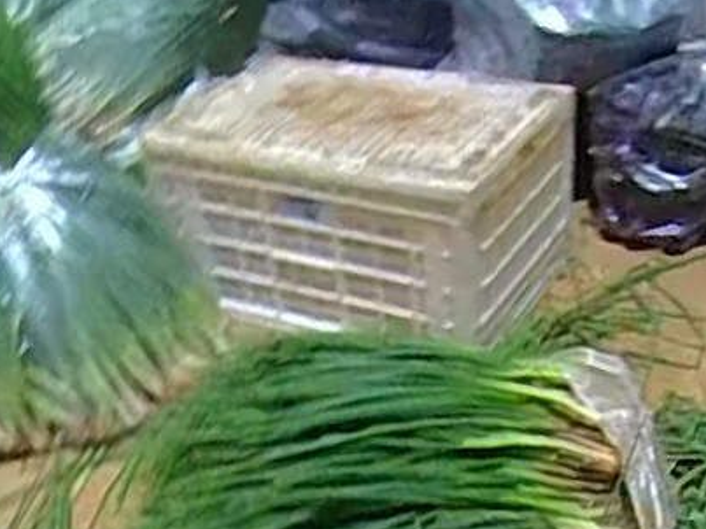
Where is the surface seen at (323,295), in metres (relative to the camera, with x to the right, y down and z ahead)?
(-0.043, 0.045, 1.523)

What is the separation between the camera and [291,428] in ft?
3.27

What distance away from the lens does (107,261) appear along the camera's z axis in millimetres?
1419

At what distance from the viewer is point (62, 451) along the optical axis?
1.38 m

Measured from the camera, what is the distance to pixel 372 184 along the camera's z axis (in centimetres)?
140.4

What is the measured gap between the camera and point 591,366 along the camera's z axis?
1074 mm

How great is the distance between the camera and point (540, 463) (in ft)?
3.33

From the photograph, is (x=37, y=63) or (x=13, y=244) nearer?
(x=13, y=244)

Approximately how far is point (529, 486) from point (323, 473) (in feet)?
0.66

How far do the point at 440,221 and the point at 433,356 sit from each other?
362 mm

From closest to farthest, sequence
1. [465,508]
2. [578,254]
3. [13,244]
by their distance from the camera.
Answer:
[465,508]
[13,244]
[578,254]

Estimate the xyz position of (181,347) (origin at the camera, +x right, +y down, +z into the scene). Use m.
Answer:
(-0.235, 0.114, 1.436)

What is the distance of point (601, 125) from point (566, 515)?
2.603ft

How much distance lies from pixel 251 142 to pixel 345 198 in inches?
7.43

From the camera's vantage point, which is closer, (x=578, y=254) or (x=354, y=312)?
(x=354, y=312)

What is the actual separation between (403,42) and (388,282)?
532 mm

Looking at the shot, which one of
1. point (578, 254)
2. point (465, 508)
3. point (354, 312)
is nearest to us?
point (465, 508)

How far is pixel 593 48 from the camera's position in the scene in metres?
1.59

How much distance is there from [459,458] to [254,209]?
2.034 feet

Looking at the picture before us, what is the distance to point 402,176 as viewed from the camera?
4.536 ft

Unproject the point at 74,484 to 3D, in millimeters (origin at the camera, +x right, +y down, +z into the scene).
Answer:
(-372, 294, 1389)

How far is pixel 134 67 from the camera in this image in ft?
5.29

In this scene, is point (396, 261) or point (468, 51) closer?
point (396, 261)
